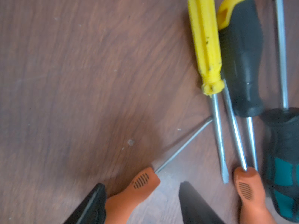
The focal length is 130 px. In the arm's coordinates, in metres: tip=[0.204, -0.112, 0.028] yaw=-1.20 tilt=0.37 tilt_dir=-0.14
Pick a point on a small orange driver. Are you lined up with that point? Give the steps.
Small orange driver: pixel (122, 203)
Where the gripper would land: (142, 177)
Offset right in the image ≈ -0.017 m
Offset up in the image ≈ -0.016 m
Image right, in the arm's axes = (cos(yaw), sin(yaw)) = (cos(-1.20), sin(-1.20)) = (0.362, -0.932)
Image up, in the arm's axes = (-sin(yaw), cos(yaw)) = (0.932, 0.362)
Move = offset right × image right + offset up × image up = -0.017 × (0.362, -0.932) + (-0.016) × (0.932, 0.362) = (-0.021, 0.010) m
Target = tip + move = (0.204, -0.112) + (-0.021, 0.010) = (0.183, -0.102) m
Distance to move = √((-0.021)² + 0.010²) = 0.023 m
Lined up (within 0.02 m)? 0.023 ≥ 0.02, so no
